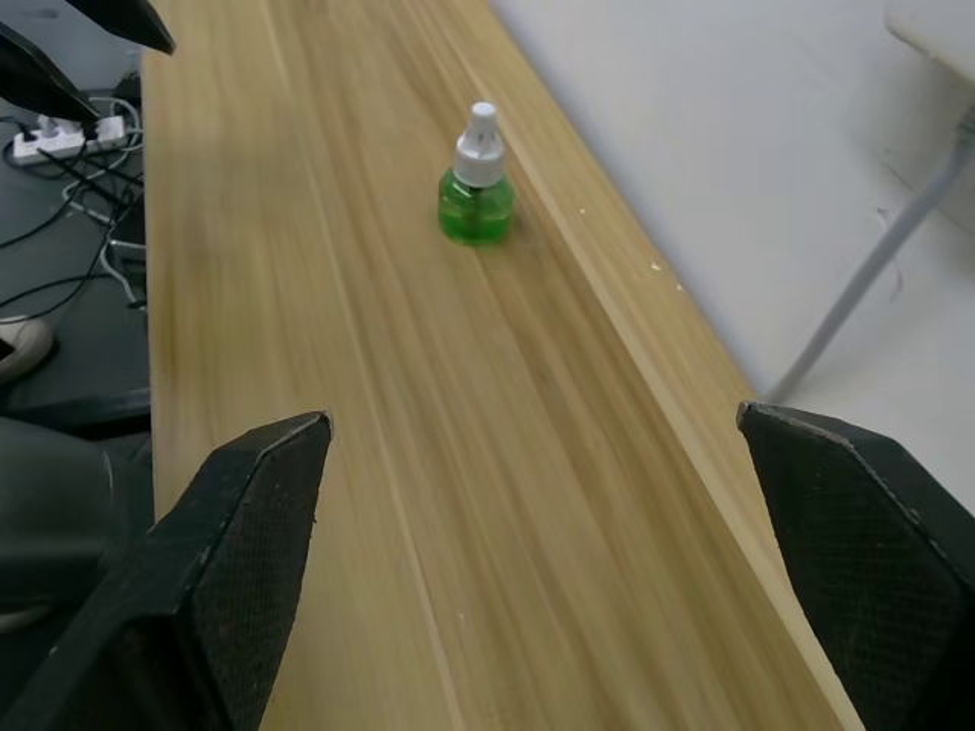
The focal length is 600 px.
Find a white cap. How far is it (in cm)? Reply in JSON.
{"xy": [479, 160], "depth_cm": 34.8}
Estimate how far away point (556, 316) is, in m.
0.362
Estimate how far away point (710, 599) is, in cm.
27.4
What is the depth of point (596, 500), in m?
0.297
